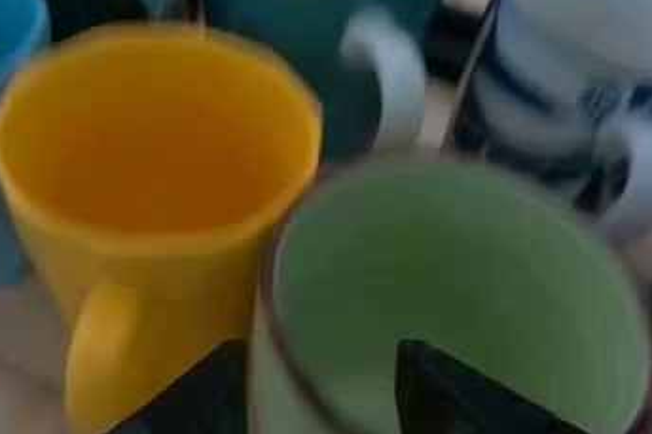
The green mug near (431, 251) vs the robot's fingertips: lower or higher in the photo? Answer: Higher.
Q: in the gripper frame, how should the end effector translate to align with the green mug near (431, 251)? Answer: Right by 3.2 cm and up by 0.2 cm.
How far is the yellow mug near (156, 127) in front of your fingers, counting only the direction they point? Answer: Around 11.7 cm.
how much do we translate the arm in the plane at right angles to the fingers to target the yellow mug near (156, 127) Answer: Left by 5.2 cm and up by 2.9 cm.
